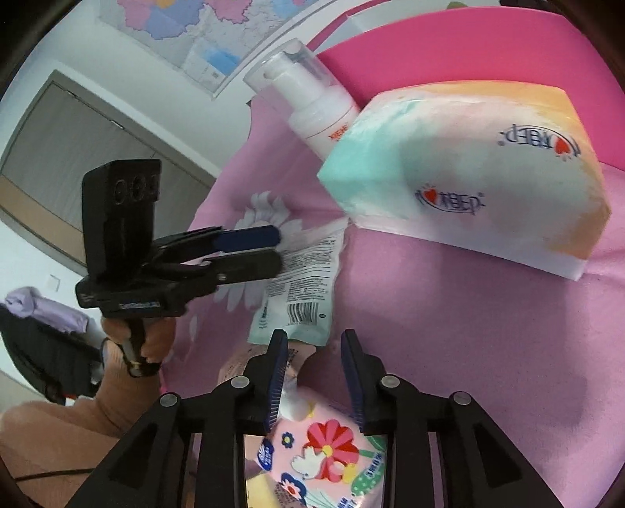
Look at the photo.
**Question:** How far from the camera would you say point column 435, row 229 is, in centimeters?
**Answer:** The camera is 11.1 cm from point column 435, row 229.

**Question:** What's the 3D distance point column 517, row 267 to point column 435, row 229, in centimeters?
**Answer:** It's about 5.0 cm.

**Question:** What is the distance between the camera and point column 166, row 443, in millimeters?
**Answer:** It's about 47 mm away.

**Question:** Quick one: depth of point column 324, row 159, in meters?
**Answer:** Looks like 0.149 m.

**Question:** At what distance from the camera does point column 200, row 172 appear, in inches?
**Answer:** 48.1 in, roughly.

